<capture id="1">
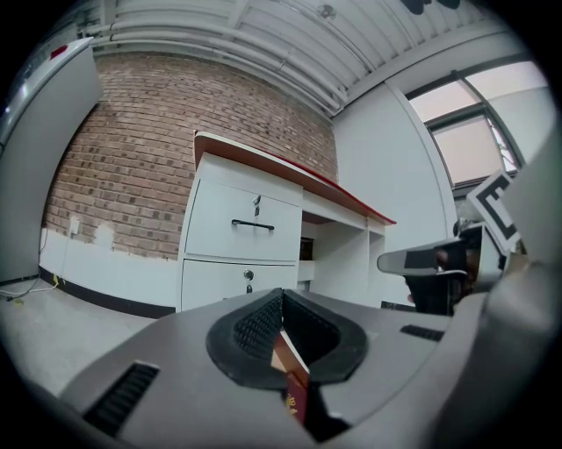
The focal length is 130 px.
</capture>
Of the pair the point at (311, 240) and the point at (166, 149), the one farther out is the point at (311, 240).
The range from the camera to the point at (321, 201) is 51.4 centimeters.
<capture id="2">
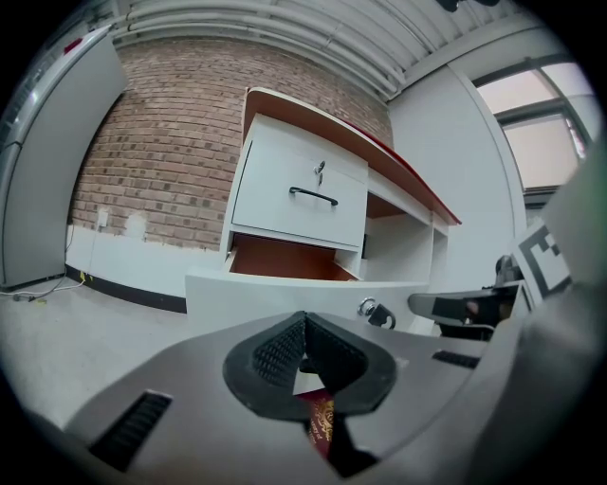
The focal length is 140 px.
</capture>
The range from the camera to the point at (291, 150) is 27.7 centimeters.
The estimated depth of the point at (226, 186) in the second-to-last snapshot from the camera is 31.5 centimeters.
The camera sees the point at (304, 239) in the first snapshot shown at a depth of 113.9 centimeters.
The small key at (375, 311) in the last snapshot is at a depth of 13.0 centimeters.
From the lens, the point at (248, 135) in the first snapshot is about 100.4 centimeters away.
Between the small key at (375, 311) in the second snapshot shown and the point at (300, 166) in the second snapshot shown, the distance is 29.3 centimeters.
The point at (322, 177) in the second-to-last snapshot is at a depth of 40.7 centimeters.
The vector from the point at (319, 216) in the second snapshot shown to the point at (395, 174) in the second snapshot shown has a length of 32.6 centimeters.
